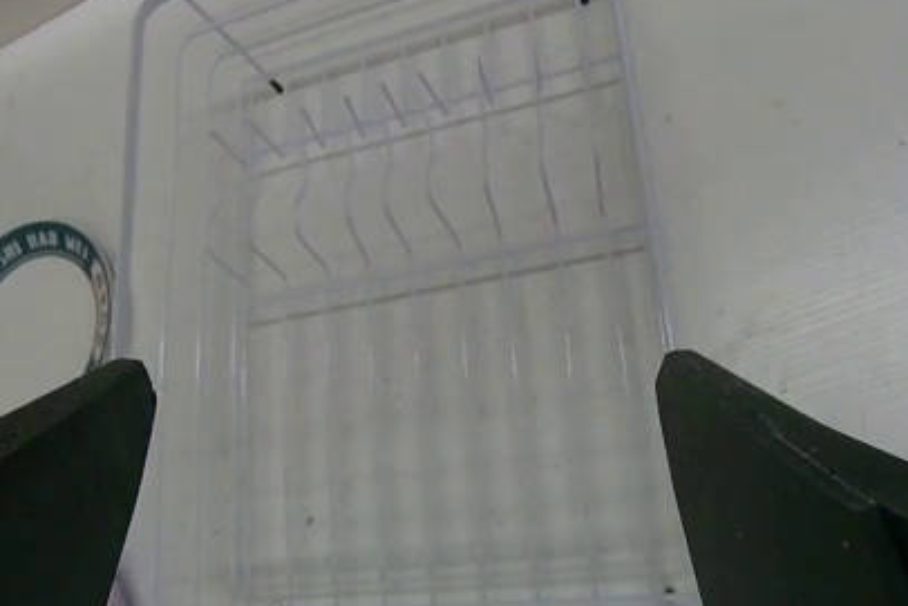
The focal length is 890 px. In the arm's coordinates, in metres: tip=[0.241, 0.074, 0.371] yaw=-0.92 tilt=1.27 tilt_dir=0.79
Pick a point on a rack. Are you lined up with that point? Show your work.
Rack: pixel (430, 262)
Going straight down, the gripper lands at: (720, 520)
Offset right in the picture ≈ -0.156 m
Offset up in the picture ≈ 0.163 m
Picture right, in the arm's axes = (cos(yaw), sin(yaw)) = (cos(-0.92), sin(-0.92)) = (0.606, -0.796)
Picture up, in the arm's axes = (-sin(yaw), cos(yaw)) = (0.796, 0.606)
Move = offset right × picture right + offset up × picture up = -0.156 × (0.606, -0.796) + 0.163 × (0.796, 0.606) = (0.035, 0.223) m
Goal = tip + move = (0.241, 0.074) + (0.035, 0.223) = (0.276, 0.297) m
Length of the move = √(0.035² + 0.223²) = 0.226 m
Lined up (within 0.02 m)? 0.226 ≥ 0.02, so no
